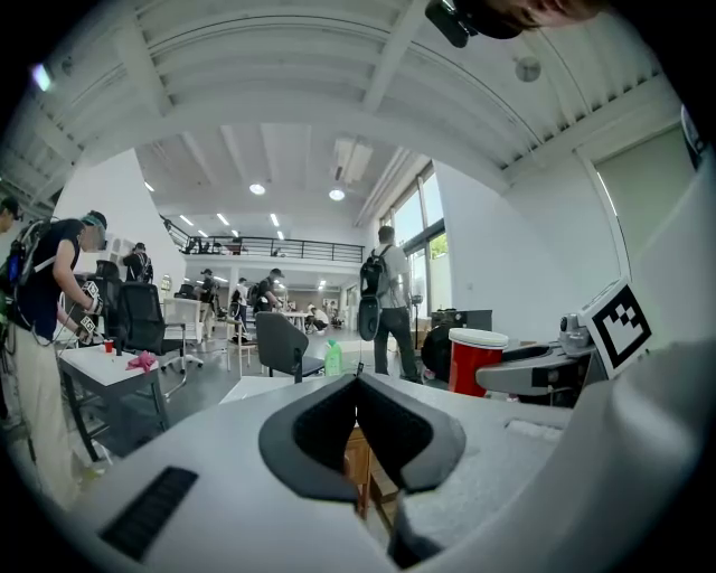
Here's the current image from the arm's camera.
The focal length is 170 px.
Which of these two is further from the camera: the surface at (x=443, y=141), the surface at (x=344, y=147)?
The surface at (x=344, y=147).
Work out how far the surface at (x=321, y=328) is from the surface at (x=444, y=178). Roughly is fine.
Around 5.4 m.
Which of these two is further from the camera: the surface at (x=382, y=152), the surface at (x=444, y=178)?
The surface at (x=382, y=152).
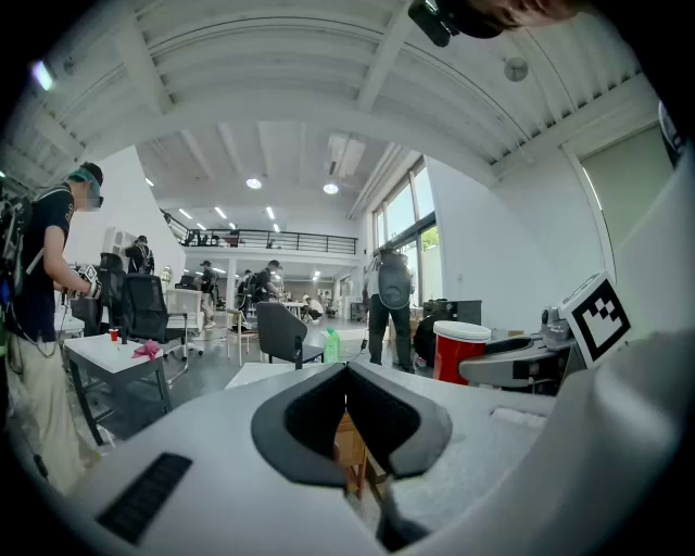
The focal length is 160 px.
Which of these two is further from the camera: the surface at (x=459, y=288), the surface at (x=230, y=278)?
The surface at (x=230, y=278).
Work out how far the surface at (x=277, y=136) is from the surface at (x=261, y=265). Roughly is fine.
Around 4.5 m.
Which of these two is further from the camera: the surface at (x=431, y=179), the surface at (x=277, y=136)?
The surface at (x=277, y=136).
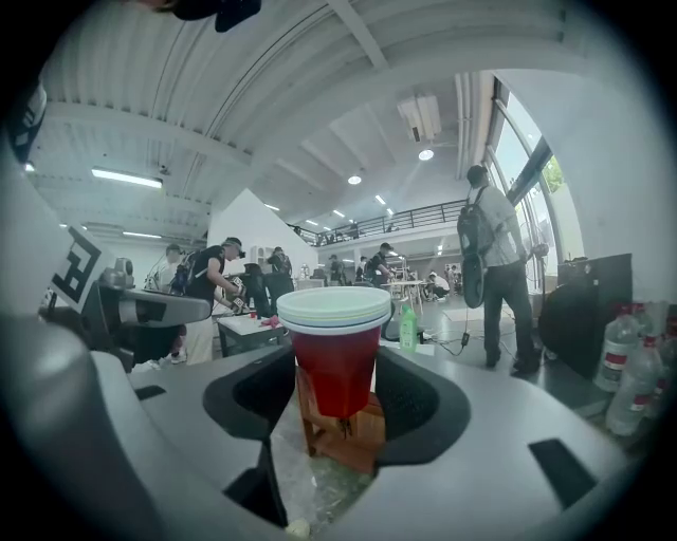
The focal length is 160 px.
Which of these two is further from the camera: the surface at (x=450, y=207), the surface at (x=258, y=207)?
The surface at (x=450, y=207).
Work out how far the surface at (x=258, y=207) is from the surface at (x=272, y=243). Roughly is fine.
Around 1.1 m.
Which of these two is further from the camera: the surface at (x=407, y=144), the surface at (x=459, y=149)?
The surface at (x=407, y=144).
